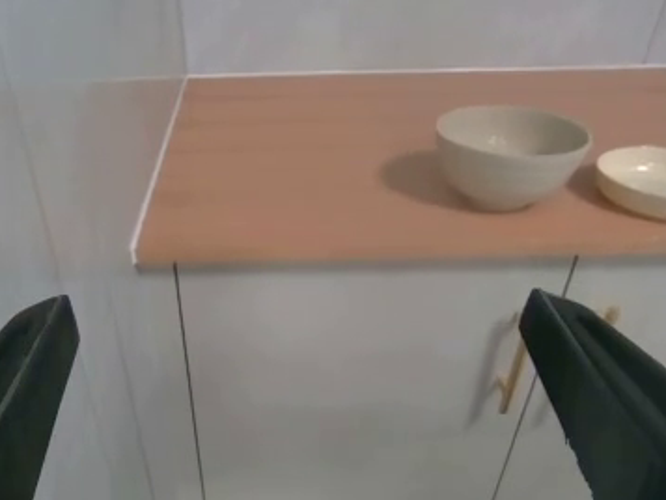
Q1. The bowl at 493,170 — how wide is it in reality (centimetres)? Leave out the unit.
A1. 12

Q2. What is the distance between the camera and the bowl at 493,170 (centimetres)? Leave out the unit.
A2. 54

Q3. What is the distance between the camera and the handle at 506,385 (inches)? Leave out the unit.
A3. 26

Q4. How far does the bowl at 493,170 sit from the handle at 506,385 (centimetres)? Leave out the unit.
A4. 24

